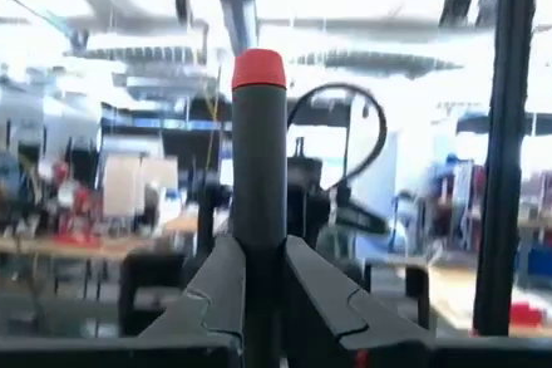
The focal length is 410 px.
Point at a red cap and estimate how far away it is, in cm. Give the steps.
Pixel: (259, 63)
Opposite edges: (235, 69), (282, 69)
Span in pixels = 282 - 235 = 47 px
Physical span ≈ 1.3 cm
Depth = focal length × physical span / span in pixels = 410 × 1.3 / 47 = 11.3 cm
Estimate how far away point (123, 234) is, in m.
2.31
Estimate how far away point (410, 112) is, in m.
5.08
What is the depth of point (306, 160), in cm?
33.1
